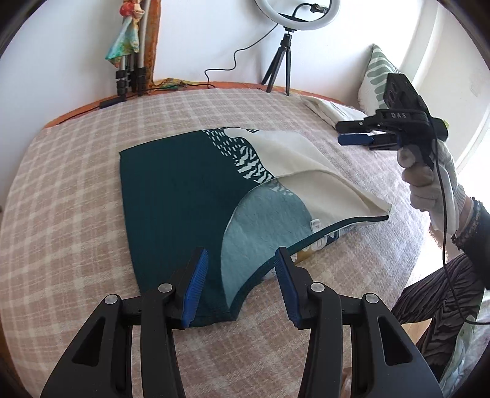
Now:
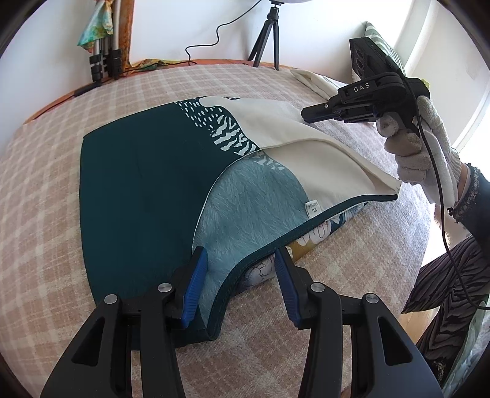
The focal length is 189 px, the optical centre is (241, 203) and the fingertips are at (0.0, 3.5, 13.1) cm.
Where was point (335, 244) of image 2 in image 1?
[329, 255]
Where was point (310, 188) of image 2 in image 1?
[313, 209]
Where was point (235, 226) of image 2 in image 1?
[256, 236]
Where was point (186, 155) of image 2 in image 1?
[217, 179]
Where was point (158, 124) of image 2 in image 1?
[191, 150]
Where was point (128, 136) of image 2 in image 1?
[165, 157]
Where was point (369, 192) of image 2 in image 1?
[364, 214]
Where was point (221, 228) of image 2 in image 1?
[245, 237]
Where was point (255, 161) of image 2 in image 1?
[270, 188]
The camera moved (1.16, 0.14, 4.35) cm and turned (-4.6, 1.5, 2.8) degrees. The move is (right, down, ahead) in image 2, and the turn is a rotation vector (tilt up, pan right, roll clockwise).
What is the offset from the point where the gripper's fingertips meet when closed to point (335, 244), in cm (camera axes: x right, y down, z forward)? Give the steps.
In image 1: (329, 255)
Lens distortion: too large to triangulate
Depth ≈ 14.8 cm
Right of the camera ≈ 8.2 cm
Down from the camera ≈ 3.6 cm
Offset = (right, down, depth) - fingertips = (8.2, 3.6, 14.8) - (0.0, 3.5, 13.1) = (8.2, 0.1, 1.7) cm
Between the fingers? no
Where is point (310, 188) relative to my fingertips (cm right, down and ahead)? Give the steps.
In image 1: (313, 209)
Lens distortion: small
With the camera's turn undone = (313, 209) rotated by (4.6, -1.5, -2.8) degrees = (307, 190)
Disparity in x = 307 - 310 = -3 px, too small to triangulate
Depth ≈ 15.0 cm
Right of the camera ≈ 5.7 cm
Down from the camera ≈ -1.2 cm
Offset = (right, down, depth) - fingertips = (5.7, -1.2, 15.0) - (0.0, 3.5, 13.1) = (5.7, -4.7, 1.9) cm
Between the fingers? no
